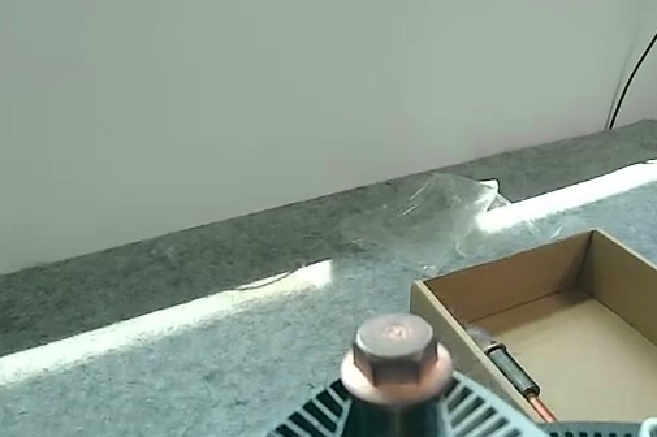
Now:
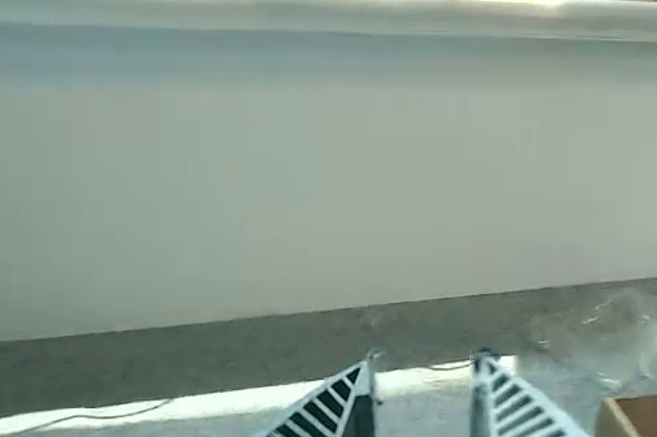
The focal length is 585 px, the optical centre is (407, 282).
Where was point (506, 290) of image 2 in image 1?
[317, 196]
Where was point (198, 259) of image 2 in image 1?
out of view
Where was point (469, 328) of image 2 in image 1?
[278, 241]
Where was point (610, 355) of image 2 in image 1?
[425, 243]
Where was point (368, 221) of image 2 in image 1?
[133, 136]
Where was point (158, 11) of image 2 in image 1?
out of view
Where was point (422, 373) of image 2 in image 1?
[227, 297]
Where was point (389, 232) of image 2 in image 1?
[163, 146]
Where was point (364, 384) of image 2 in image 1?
moved
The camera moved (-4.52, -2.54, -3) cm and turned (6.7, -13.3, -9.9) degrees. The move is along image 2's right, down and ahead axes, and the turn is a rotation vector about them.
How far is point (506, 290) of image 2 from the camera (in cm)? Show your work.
Match in image 1: (317, 196)
Lens distortion: small
Without the rotation = (317, 196) rotated by (-6.7, 13.3, 9.9) degrees = (463, 263)
Disparity in x = 463 - 506 = -43 px
Pixels from centre = 463 - 407 = 56 px
Depth = (focal length * move right - pixels from centre * move ahead) / disparity = (585 * (-4.52) - 56 * (-3)) / (-43) = (-2644.2 - (-168)) / (-43) = -2476.2 / (-43) = 57.6 cm
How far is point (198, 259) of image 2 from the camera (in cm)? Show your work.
Match in image 1: out of view, so can't triangulate
Estimated depth ~ 48.3 cm
